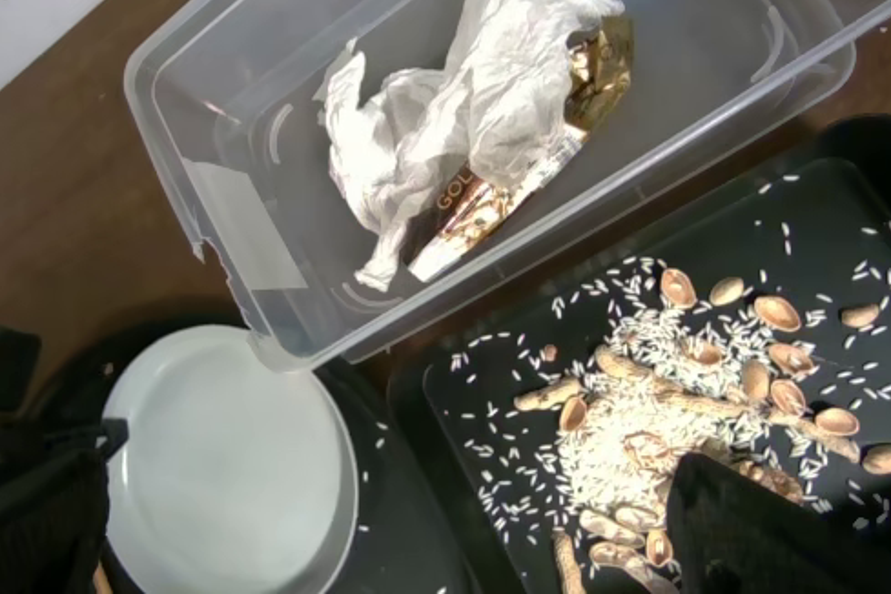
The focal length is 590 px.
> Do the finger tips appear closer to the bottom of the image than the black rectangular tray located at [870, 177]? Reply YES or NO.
YES
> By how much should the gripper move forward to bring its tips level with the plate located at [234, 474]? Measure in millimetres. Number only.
217
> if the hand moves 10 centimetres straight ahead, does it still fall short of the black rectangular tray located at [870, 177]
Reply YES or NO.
YES
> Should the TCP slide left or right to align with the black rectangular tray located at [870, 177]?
right
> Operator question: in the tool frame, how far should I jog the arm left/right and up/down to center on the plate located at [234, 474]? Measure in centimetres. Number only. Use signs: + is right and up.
(-9.8, -21.0)
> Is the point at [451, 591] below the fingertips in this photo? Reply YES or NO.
YES
